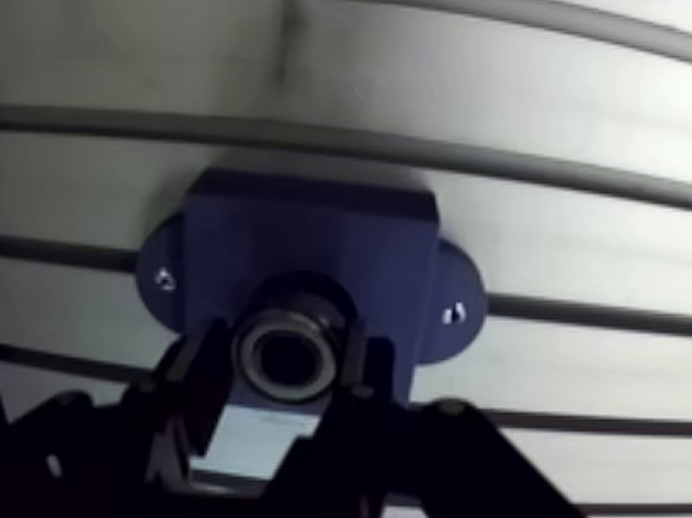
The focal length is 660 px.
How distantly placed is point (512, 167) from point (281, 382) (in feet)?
0.330

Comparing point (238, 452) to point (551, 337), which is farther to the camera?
point (238, 452)

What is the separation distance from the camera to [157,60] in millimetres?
193

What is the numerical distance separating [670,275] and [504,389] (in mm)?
75

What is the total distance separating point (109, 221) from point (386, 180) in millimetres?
97

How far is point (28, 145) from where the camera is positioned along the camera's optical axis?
20.8 cm

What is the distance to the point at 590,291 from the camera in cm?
21.7

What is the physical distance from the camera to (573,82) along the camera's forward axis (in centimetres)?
18.7

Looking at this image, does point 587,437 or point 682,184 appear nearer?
point 682,184

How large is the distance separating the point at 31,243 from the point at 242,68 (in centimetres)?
11.1

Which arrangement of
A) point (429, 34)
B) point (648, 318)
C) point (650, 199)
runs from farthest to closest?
1. point (648, 318)
2. point (650, 199)
3. point (429, 34)

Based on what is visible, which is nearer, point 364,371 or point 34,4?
point 364,371

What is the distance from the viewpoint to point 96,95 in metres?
0.199

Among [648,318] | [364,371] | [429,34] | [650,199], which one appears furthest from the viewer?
[648,318]

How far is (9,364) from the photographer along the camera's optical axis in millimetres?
249

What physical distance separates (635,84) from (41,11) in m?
0.193

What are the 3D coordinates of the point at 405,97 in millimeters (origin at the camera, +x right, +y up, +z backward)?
(18, 49, -194)

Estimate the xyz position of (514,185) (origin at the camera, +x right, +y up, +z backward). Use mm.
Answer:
(54, 24, -204)

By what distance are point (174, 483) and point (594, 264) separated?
155 mm

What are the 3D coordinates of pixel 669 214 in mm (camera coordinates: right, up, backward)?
(110, 16, -203)

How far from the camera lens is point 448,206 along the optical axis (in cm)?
20.8

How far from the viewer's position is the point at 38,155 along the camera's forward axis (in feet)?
0.688

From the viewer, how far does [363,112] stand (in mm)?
197
